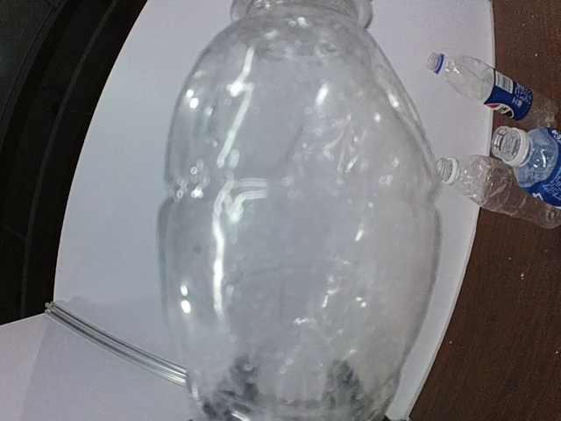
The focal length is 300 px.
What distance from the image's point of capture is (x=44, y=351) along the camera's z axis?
435 millimetres

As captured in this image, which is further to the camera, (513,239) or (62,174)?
(62,174)

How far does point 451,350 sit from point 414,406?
0.17 m

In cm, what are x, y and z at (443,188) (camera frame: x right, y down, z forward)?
(32.6, -6.6, 55.6)

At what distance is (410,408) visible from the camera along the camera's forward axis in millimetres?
544

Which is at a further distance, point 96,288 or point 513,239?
point 96,288

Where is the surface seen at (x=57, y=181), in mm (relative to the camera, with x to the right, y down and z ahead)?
(-1538, -256, 1543)

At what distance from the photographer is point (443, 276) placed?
55.3 cm

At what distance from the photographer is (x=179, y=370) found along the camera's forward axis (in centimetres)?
57.1

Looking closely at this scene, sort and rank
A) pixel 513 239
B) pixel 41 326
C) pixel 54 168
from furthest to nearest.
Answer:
pixel 54 168 → pixel 41 326 → pixel 513 239

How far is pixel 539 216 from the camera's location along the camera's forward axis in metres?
0.29

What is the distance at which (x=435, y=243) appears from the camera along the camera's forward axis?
551mm

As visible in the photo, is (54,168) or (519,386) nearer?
(519,386)

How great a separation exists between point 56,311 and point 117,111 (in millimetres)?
539

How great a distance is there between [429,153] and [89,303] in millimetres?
860

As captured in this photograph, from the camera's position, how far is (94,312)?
596 mm

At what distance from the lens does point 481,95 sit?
0.33 metres

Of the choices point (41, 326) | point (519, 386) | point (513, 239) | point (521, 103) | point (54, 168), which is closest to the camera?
point (519, 386)

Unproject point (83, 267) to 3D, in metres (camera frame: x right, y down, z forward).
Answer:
(-0.502, 0.119, 0.599)

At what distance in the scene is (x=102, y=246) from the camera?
0.59 m

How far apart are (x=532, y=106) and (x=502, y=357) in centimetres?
37.4

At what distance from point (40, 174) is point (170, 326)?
177.6cm

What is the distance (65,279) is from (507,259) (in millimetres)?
968
